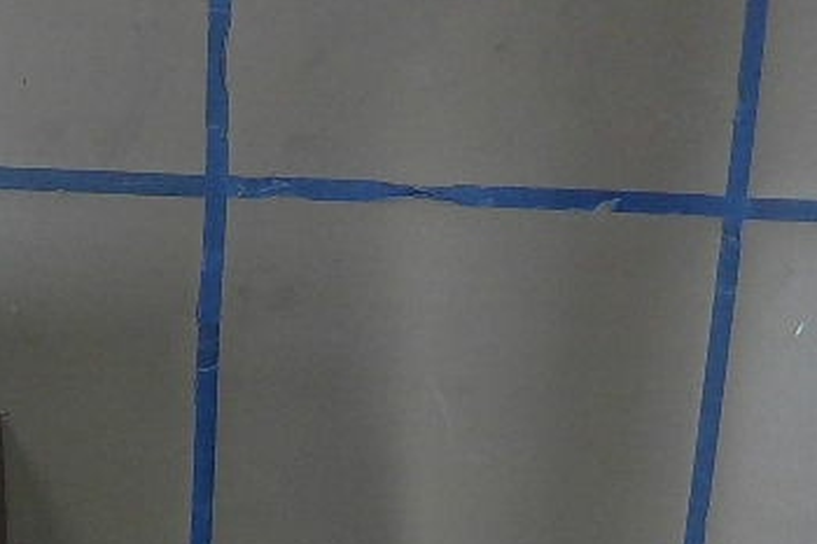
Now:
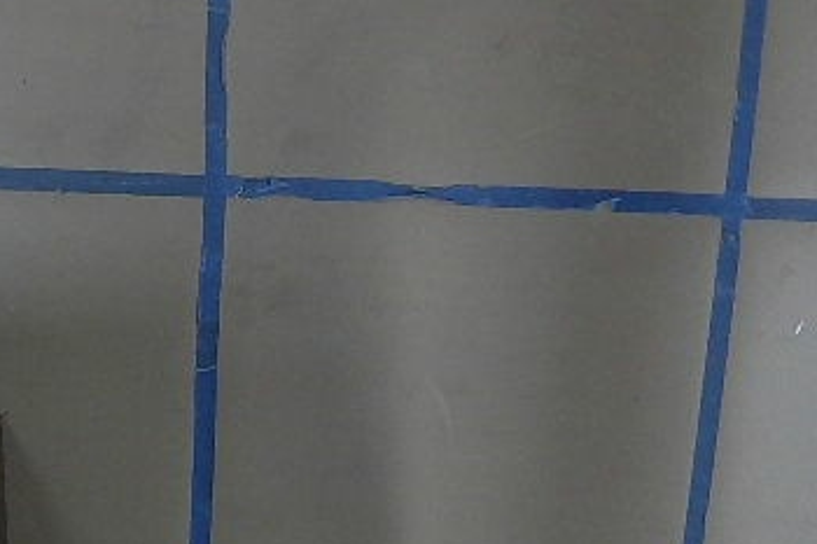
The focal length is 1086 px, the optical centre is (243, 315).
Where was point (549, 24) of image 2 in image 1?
[552, 25]
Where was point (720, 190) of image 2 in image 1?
[721, 191]
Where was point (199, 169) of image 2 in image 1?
[200, 169]
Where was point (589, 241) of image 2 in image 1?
[591, 242]
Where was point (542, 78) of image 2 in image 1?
[544, 79]
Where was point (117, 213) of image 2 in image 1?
[119, 214]
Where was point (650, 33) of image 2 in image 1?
[652, 34]
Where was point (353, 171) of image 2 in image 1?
[355, 172]
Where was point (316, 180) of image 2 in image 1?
[317, 181]
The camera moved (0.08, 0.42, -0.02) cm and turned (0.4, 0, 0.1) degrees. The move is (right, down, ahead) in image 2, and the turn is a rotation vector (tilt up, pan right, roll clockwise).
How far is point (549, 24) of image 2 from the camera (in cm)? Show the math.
Match in image 1: (552, 25)
Lens distortion: small
Without the rotation = (552, 25) rotated by (-0.4, 0, -0.1) degrees = (551, 33)
Parallax in y = 33 - 24 = 9 px, too small to triangulate
Estimated depth: about 48.2 cm
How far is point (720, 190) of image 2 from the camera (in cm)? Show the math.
Match in image 1: (721, 191)
Lens distortion: small
Without the rotation = (721, 191) rotated by (-0.4, 0, -0.1) degrees = (720, 198)
Parallax in y = 198 - 190 = 8 px, too small to triangulate
Estimated depth: about 49.5 cm
